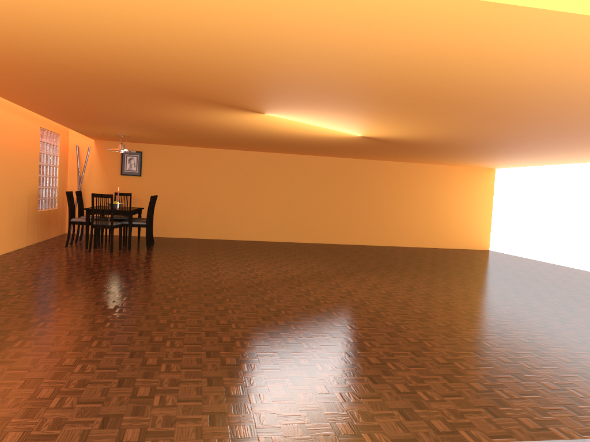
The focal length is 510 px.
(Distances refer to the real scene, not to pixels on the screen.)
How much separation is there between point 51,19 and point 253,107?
2.34m

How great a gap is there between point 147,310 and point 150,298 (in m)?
0.41

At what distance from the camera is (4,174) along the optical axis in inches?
245

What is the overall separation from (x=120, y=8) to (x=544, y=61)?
211cm

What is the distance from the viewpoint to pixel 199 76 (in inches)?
138

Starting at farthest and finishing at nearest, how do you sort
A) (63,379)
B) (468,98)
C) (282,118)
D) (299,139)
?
(299,139) → (282,118) → (468,98) → (63,379)

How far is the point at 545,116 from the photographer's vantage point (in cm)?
427

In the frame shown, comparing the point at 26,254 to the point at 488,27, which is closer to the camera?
the point at 488,27

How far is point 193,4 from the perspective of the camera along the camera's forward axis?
7.00 feet

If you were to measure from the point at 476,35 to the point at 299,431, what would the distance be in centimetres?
189

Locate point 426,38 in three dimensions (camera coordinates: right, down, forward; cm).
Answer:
(62, -86, 241)

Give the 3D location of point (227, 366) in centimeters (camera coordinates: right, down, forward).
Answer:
(-36, 78, 275)

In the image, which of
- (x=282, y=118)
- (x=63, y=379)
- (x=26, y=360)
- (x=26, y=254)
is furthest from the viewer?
(x=26, y=254)

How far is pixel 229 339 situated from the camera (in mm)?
3254

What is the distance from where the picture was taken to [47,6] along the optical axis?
7.43 ft

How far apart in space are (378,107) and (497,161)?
212 inches

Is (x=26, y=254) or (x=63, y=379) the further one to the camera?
(x=26, y=254)

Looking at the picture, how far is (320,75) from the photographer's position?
3274mm

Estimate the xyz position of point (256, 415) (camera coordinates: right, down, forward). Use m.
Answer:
(-0.16, 0.83, 2.17)

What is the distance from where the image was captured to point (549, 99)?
361 centimetres

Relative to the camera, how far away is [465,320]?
13.6ft

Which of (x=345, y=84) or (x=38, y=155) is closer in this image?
(x=345, y=84)

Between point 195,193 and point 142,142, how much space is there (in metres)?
1.31
